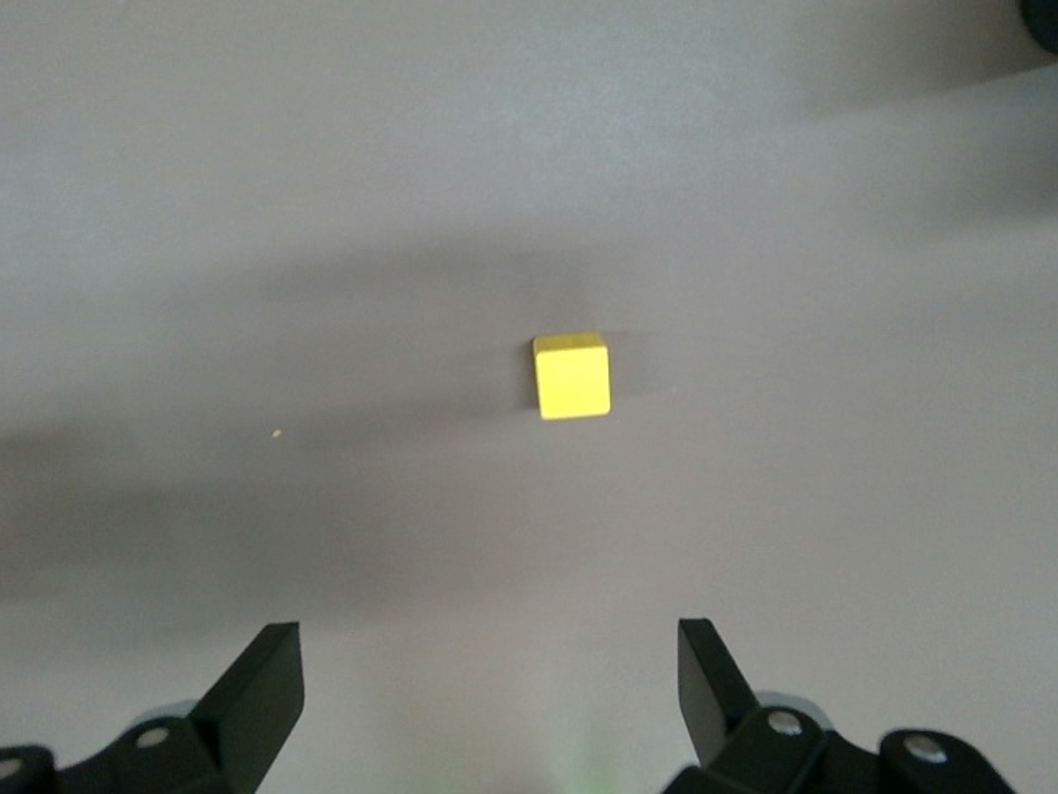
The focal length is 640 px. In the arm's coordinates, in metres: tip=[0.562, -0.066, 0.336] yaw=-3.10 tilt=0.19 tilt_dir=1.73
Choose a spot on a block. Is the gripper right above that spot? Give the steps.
Block: at (571, 359)
Where the gripper would land: (503, 343)
Error right in the image ≈ 0.048 m
Error up in the image ≈ -0.002 m
Image right, in the arm's axes = (cos(yaw), sin(yaw)) = (cos(-3.10), sin(-3.10)) = (-0.999, -0.042)
Image up, in the arm's axes = (-sin(yaw), cos(yaw)) = (0.042, -0.999)
Move = error right · image right + error up · image up = 0.048 · (-0.999, -0.042) + (-0.002) · (0.042, -0.999) = (-0.048, 0.000) m
Goal = tip + move = (0.562, -0.066) + (-0.048, 0.000) = (0.514, -0.066) m
Distance to move = √((-0.048)² + 0.000²) = 0.048 m
Lined up (within 0.02 m)? 0.048 ≥ 0.02, so no
